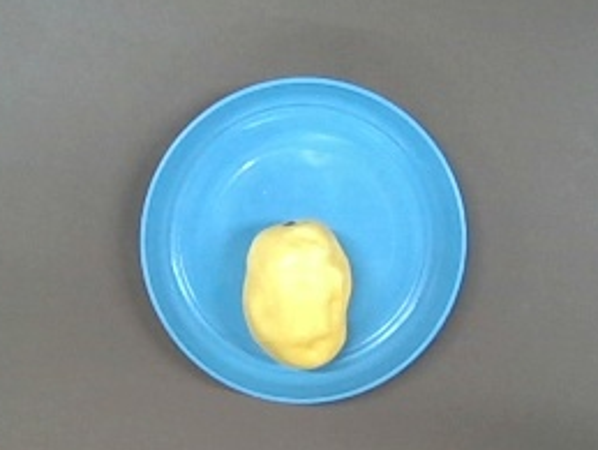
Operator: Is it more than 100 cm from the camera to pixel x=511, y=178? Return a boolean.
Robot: False
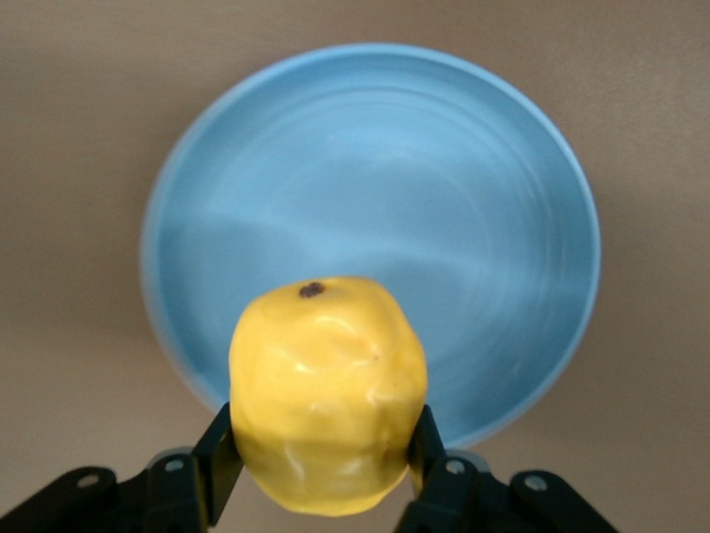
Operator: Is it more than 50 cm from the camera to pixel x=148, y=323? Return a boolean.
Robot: False
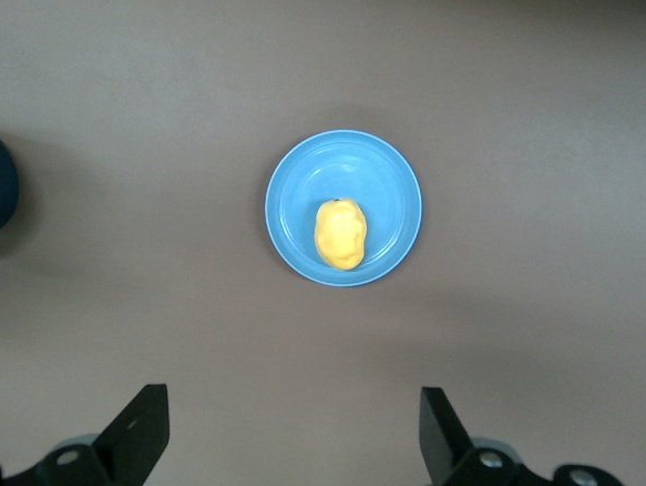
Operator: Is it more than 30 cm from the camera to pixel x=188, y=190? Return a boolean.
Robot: True
